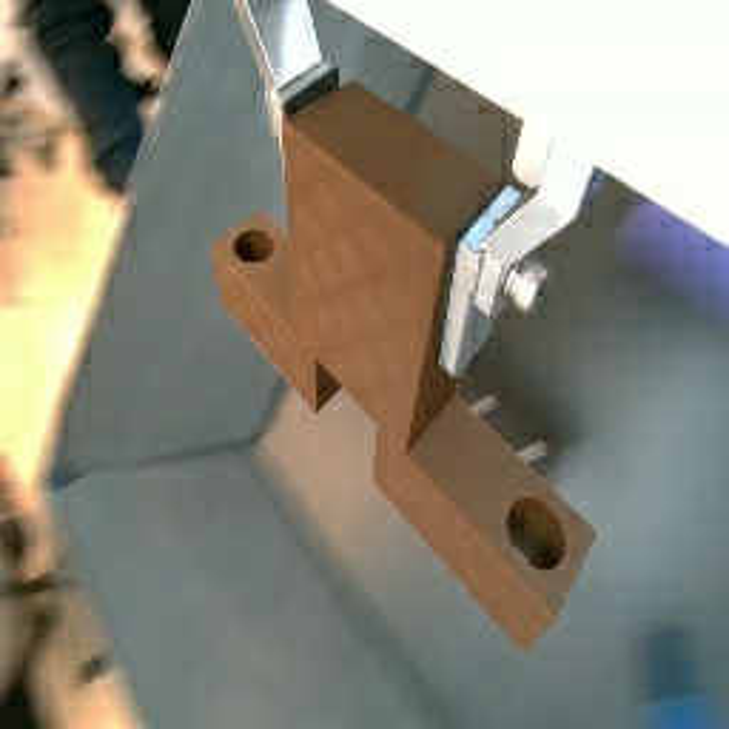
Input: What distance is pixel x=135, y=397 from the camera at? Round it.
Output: The depth of pixel x=135, y=397 is 50 cm.
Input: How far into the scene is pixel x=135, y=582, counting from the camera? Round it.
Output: Along the camera's viewing axis, pixel x=135, y=582 is 46 cm out.
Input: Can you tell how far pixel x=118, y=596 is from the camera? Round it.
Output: The distance from the camera to pixel x=118, y=596 comes out to 46 cm.
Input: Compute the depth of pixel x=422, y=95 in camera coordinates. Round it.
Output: The photo places pixel x=422, y=95 at a depth of 45 cm.
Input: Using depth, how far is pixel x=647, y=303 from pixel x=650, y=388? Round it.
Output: The real-world distance between pixel x=647, y=303 and pixel x=650, y=388 is approximately 5 cm.
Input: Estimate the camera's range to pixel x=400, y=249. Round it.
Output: Pixel x=400, y=249 has a depth from the camera of 14 cm.
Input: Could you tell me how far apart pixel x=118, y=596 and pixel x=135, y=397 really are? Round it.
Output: Between pixel x=118, y=596 and pixel x=135, y=397, the distance is 16 cm.
